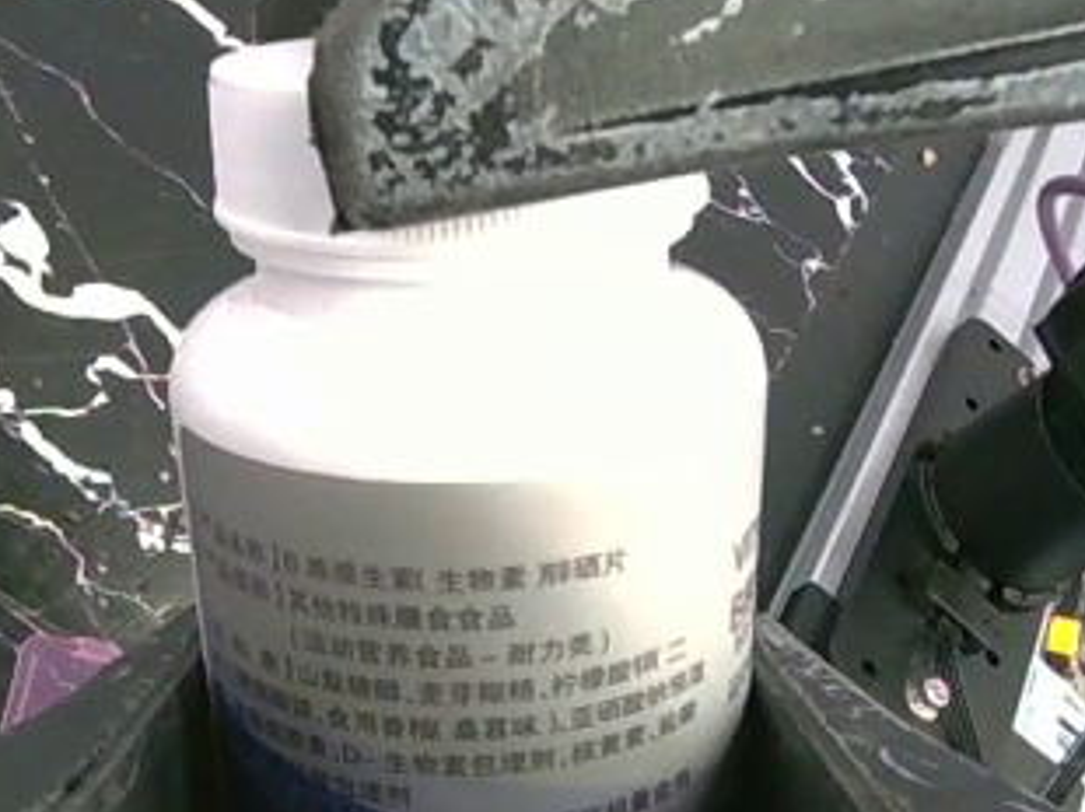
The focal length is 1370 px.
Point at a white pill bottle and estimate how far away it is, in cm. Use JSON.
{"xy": [470, 439], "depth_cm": 9.4}
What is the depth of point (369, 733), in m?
0.10
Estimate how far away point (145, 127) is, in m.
0.40
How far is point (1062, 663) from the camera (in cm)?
48.4
